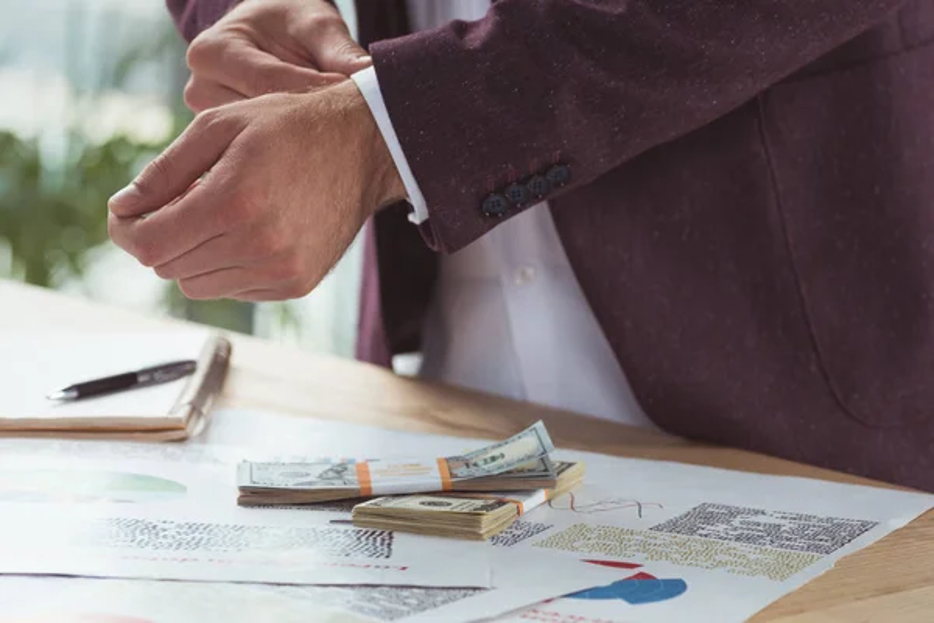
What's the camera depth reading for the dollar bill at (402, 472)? About 94.1 cm
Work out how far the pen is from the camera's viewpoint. About 115.0 cm
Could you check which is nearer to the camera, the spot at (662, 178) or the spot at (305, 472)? The spot at (305, 472)
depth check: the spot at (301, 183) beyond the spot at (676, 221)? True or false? False
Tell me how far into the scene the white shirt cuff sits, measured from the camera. About 97.6 cm
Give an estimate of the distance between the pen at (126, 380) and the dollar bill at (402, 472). About 27.4 cm
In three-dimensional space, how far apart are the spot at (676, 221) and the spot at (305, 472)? About 31.0 cm
